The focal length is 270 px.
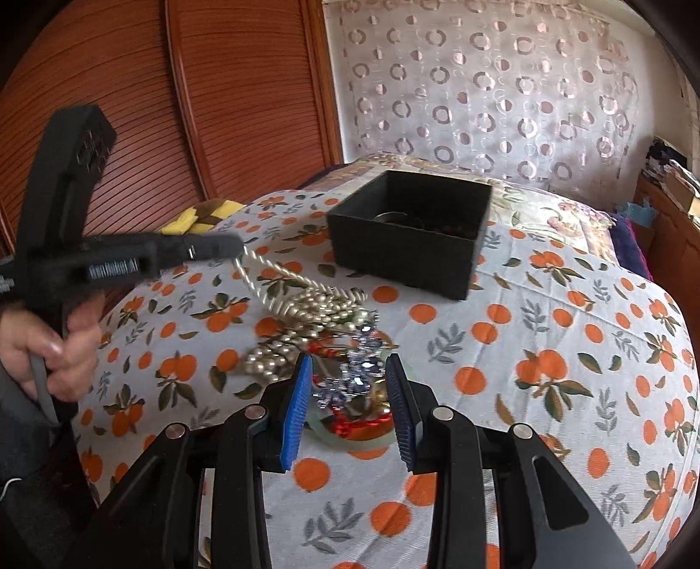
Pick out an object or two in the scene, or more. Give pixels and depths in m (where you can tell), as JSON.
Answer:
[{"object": "pearl necklace", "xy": [320, 307]}, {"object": "open black box", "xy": [403, 250], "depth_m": 0.201}, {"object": "green bangle", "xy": [350, 436]}, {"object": "silver hair comb", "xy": [359, 372], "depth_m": 0.154}]

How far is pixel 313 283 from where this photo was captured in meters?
0.243

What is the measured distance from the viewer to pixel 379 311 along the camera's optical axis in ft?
0.684

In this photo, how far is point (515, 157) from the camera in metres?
1.478

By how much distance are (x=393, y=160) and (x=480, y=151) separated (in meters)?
0.881

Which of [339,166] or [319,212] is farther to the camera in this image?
[339,166]

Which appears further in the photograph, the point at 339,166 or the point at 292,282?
the point at 339,166

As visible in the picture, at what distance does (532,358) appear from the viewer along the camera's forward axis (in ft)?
0.506

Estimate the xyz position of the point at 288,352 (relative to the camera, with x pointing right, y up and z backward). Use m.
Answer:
(-0.043, -0.041, -0.188)

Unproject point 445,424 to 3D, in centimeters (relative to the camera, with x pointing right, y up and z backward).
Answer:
(2.9, -3.9, -7.0)

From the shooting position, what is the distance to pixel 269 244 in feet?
1.014

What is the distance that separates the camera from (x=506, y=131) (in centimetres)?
139.0

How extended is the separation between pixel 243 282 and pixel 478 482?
263 millimetres

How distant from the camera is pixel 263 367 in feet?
0.592

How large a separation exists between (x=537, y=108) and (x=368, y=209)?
1.918 m

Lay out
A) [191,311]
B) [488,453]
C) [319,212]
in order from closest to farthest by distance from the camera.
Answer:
1. [488,453]
2. [191,311]
3. [319,212]

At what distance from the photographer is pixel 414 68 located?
140.7 centimetres

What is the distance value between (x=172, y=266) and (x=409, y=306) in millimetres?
170
